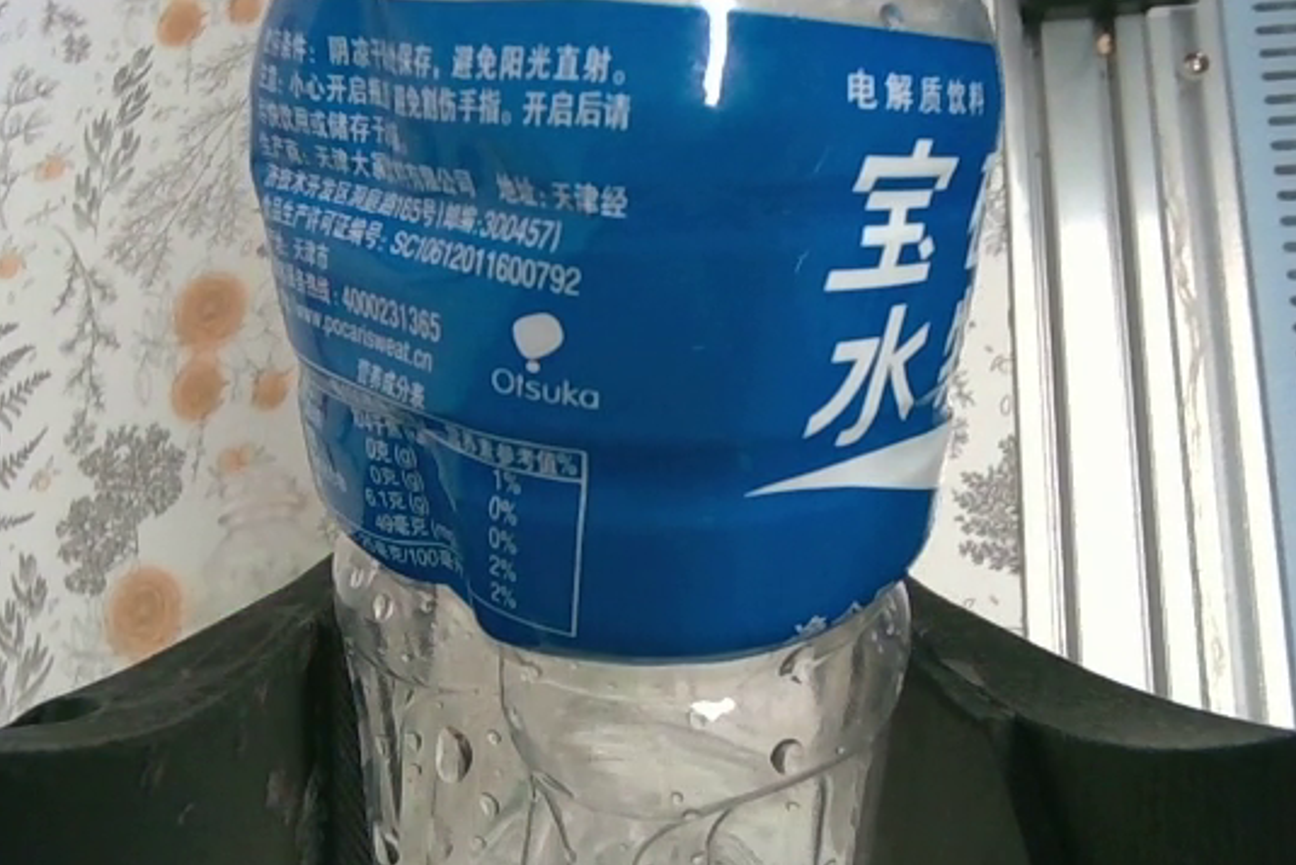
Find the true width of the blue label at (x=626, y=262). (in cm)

around 6 cm

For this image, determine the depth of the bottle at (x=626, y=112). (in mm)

around 62 mm

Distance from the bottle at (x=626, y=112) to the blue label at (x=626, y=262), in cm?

around 1 cm

